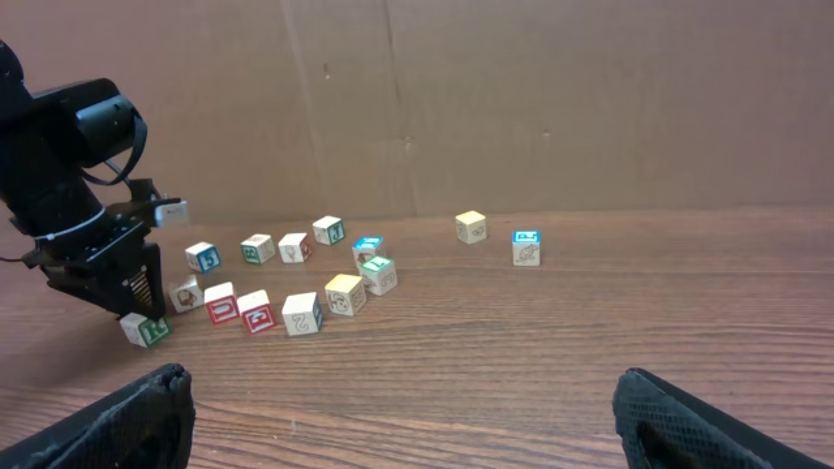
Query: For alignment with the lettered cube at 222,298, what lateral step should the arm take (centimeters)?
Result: left: 20.8 cm
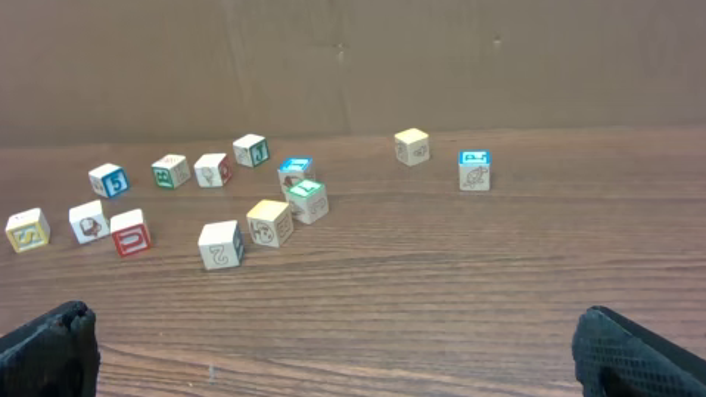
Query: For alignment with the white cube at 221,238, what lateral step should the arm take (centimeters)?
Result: left: 11.0 cm
